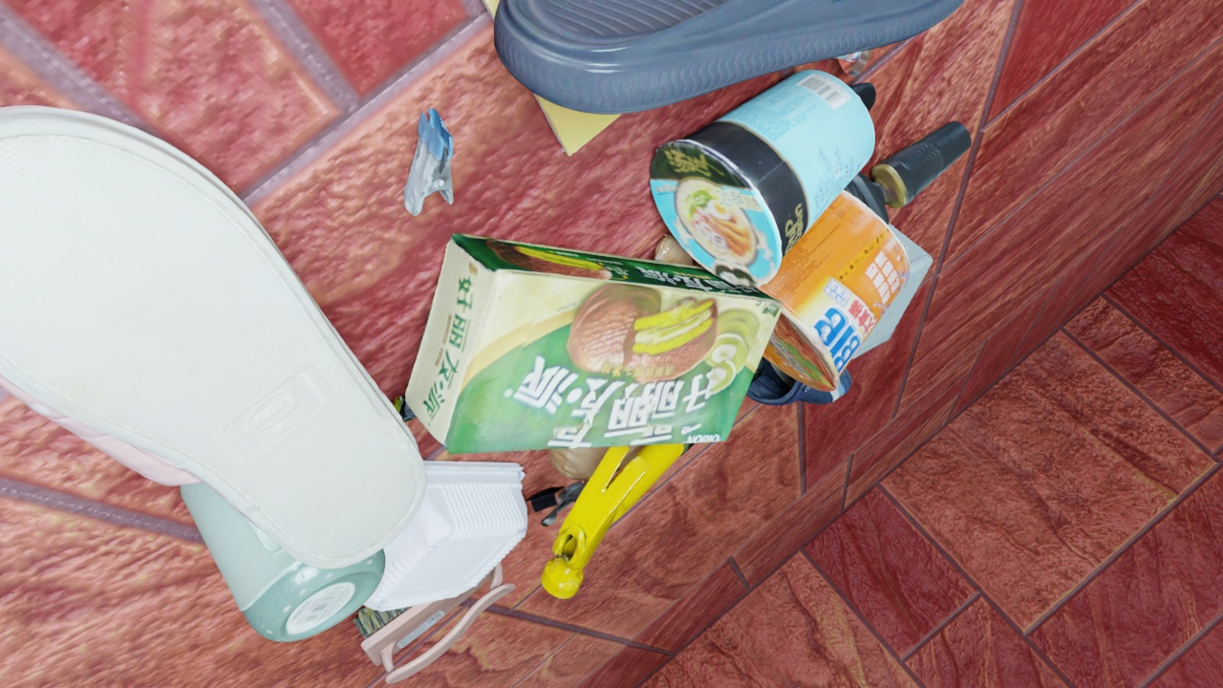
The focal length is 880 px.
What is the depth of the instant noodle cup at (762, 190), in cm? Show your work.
Edges: (869, 85), (714, 274)
True size across the view: about 16.0 cm
Apparent size = sqrt((869 - 714)^2 + (274 - 85)^2) = 244 px
Depth = focal length * true size / apparent size = 880 * 16.0 / 244 = 57.7 cm
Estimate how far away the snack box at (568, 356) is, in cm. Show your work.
Edges: (421, 337), (749, 385)
True size across the view: about 21.4 cm
Apparent size = sqrt((749 - 421)^2 + (385 - 337)^2) = 331 px
Depth = focal length * true size / apparent size = 880 * 21.4 / 331 = 56.9 cm
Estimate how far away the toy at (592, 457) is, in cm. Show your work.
Edges: (683, 249), (565, 477)
True size across the view: about 20.3 cm
Apparent size = sqrt((683 - 565)^2 + (477 - 249)^2) = 257 px
Depth = focal length * true size / apparent size = 880 * 20.3 / 257 = 69.5 cm
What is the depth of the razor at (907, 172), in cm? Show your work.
Edges: (865, 204), (959, 121)
True size across the view: about 11.6 cm
Apparent size = sqrt((959 - 865)^2 + (204 - 121)^2) = 125 px
Depth = focal length * true size / apparent size = 880 * 11.6 / 125 = 81.7 cm
